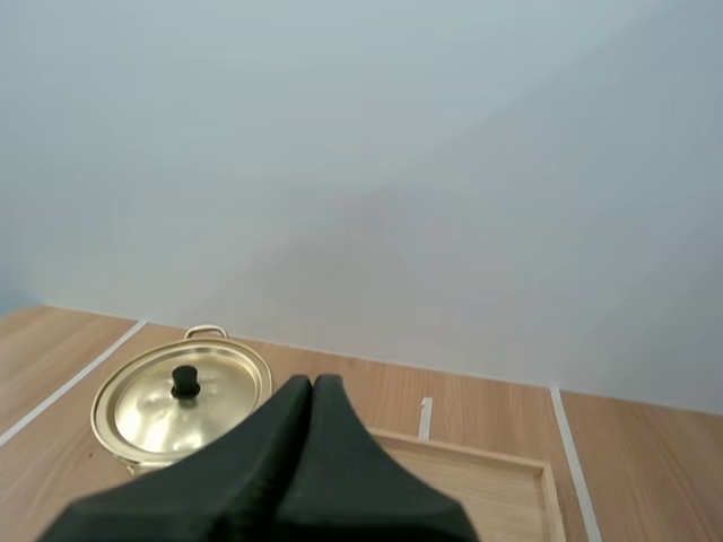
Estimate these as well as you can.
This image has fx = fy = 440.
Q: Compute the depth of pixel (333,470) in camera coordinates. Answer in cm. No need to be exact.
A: 7 cm
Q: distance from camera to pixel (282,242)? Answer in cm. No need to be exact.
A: 57 cm
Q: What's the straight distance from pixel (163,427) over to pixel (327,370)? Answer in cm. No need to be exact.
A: 24 cm
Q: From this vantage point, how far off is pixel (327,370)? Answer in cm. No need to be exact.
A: 60 cm
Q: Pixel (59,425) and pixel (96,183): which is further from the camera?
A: pixel (96,183)
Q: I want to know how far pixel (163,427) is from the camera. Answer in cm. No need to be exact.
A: 40 cm
